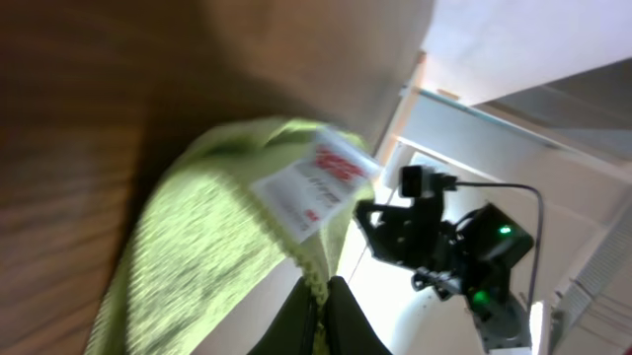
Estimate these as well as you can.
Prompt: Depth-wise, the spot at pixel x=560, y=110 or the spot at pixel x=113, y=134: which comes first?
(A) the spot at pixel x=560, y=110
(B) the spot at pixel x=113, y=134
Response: (B)

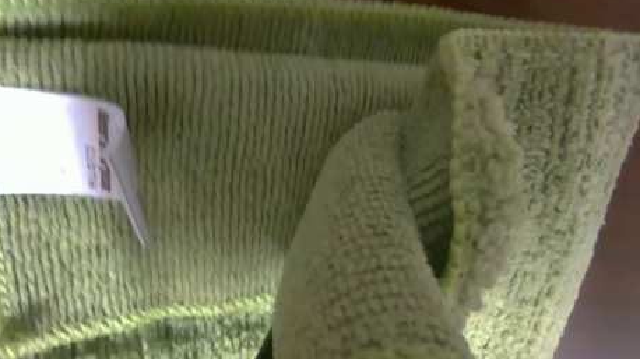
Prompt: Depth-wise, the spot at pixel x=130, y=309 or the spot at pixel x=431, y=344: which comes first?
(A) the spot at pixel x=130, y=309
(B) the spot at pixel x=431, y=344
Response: (B)

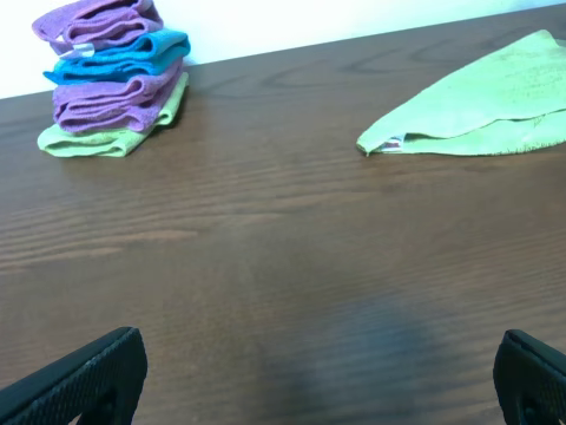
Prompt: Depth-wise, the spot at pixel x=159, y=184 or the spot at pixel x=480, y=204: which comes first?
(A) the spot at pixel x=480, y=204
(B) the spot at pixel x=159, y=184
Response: (A)

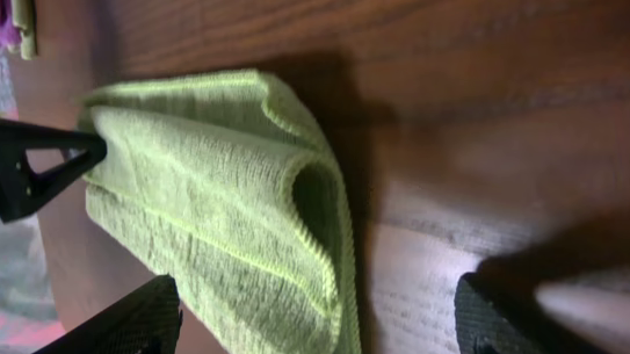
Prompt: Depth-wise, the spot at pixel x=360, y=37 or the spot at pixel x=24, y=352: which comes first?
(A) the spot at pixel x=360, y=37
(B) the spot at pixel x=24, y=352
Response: (A)

